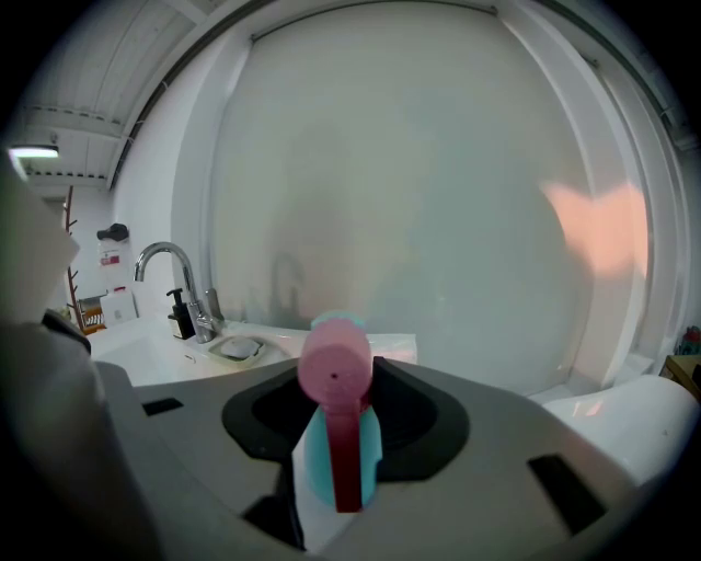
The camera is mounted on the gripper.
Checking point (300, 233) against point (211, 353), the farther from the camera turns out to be point (300, 233).
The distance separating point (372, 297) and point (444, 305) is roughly 191mm.
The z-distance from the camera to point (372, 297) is 436mm.
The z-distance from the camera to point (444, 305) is 400mm.
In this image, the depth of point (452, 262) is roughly 383mm.
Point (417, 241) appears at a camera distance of 395mm.
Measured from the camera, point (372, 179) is 396mm away.
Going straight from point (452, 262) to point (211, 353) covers 610mm.
